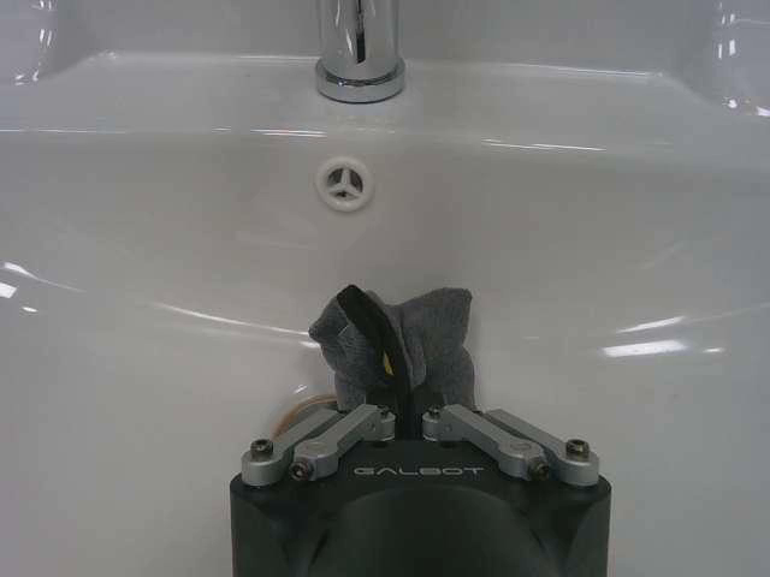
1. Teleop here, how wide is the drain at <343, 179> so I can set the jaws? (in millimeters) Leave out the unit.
30
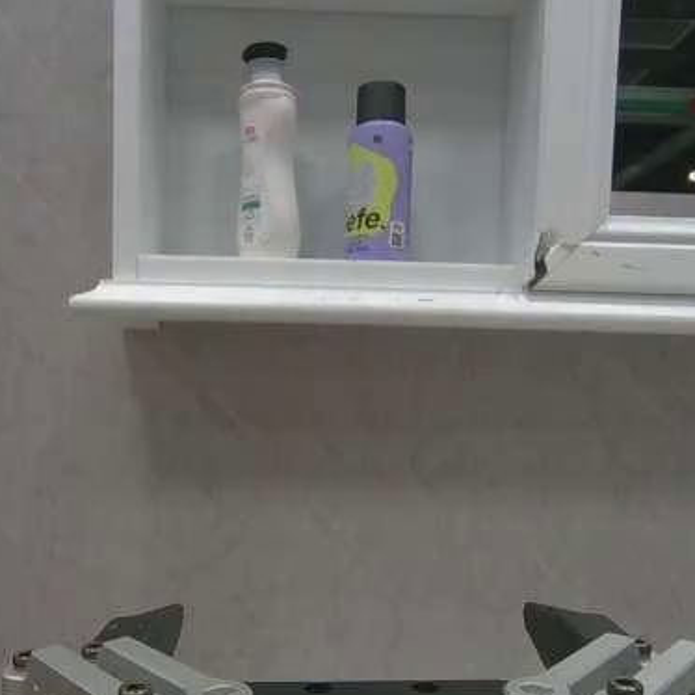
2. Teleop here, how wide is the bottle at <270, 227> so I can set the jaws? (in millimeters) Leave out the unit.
36
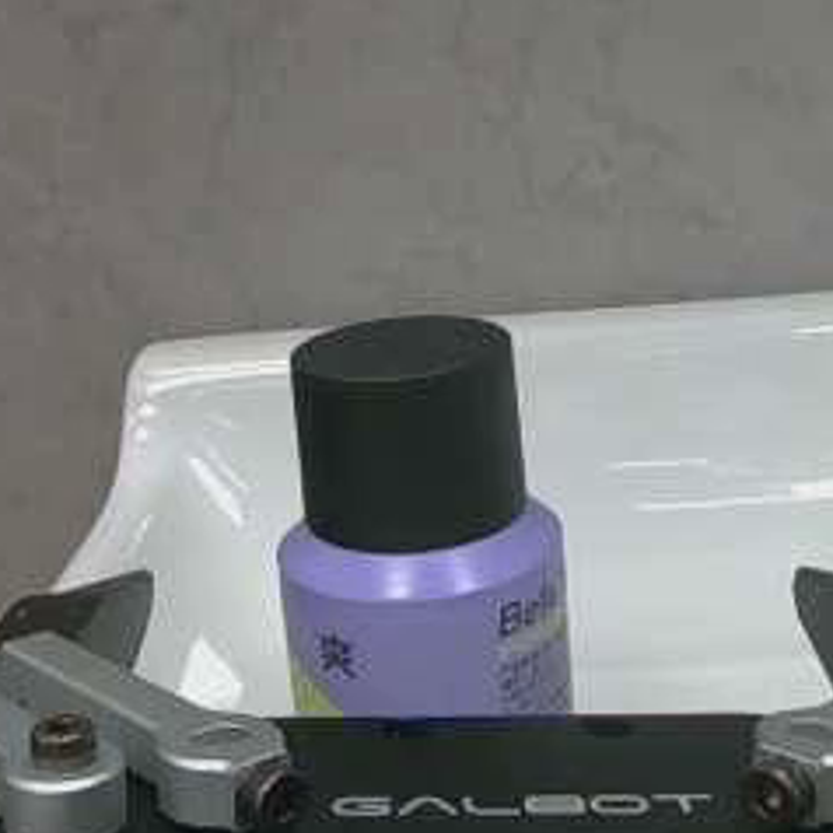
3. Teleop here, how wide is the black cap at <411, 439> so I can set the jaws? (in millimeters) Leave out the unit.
33
